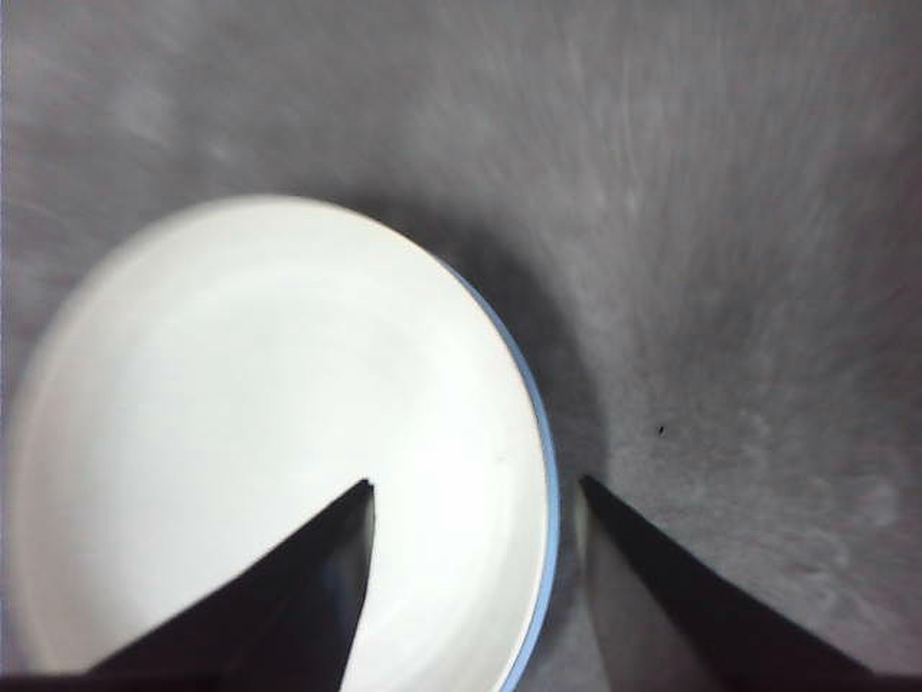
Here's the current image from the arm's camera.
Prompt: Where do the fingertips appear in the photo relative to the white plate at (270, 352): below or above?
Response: Below

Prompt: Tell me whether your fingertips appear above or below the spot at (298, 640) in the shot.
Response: Above

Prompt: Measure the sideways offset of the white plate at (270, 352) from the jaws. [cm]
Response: 8.0 cm to the left

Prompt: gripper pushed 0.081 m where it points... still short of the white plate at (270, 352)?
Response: Yes

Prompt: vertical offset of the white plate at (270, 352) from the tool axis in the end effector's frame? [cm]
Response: 2.3 cm down

